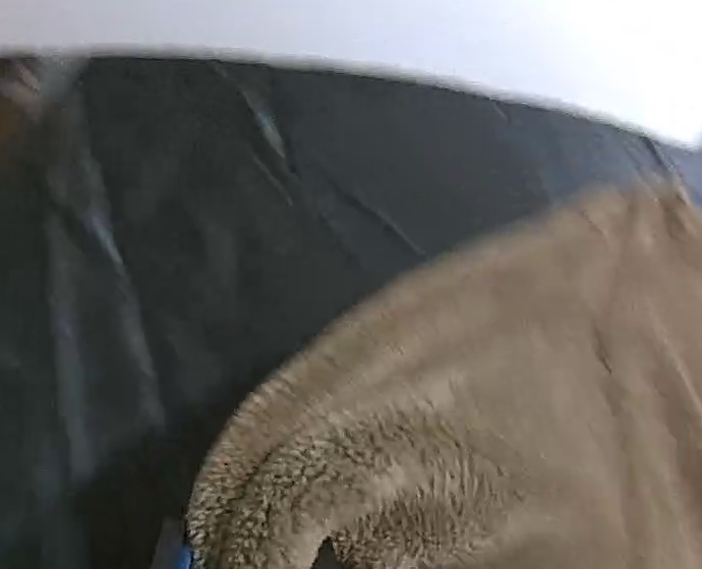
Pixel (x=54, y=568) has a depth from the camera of 16.0 cm.
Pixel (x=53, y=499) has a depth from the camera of 17.7 cm.
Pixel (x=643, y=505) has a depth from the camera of 19.9 cm.
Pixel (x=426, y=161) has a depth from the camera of 39.0 cm.
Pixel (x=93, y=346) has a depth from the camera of 22.8 cm.
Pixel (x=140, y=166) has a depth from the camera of 33.6 cm.
